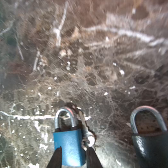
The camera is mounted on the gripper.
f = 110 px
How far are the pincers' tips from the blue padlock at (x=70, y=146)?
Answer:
approx. 4.4 cm
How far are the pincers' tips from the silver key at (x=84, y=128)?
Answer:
approx. 5.2 cm
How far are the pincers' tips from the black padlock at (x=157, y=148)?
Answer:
approx. 7.1 cm
